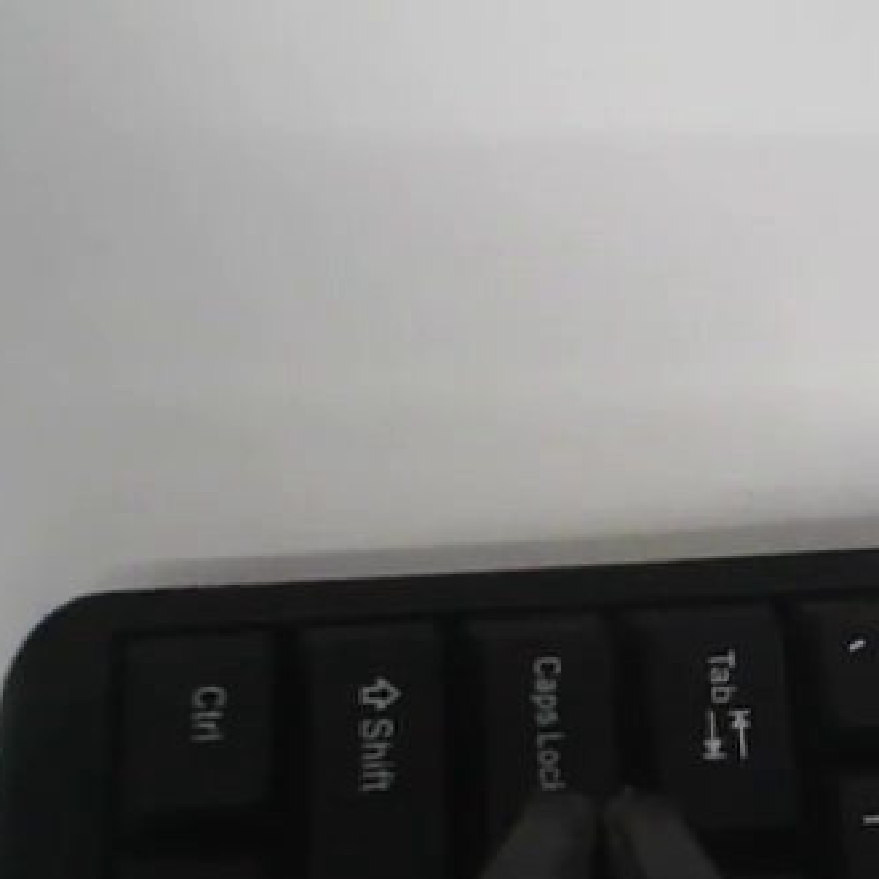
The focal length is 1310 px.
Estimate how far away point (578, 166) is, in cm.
18.6
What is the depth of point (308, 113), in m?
0.187
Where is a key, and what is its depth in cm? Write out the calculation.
Position in the image: (378, 695)
Edge pixels: (310, 815), (446, 814)
Apparent size = √((446 - 310)² + (815 - 814)²) = 136 px
Actual size ≈ 1.4 cm
Depth = focal length · actual size / apparent size = 1310 · 1.4 / 136 = 13.5 cm
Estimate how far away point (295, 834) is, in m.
0.141
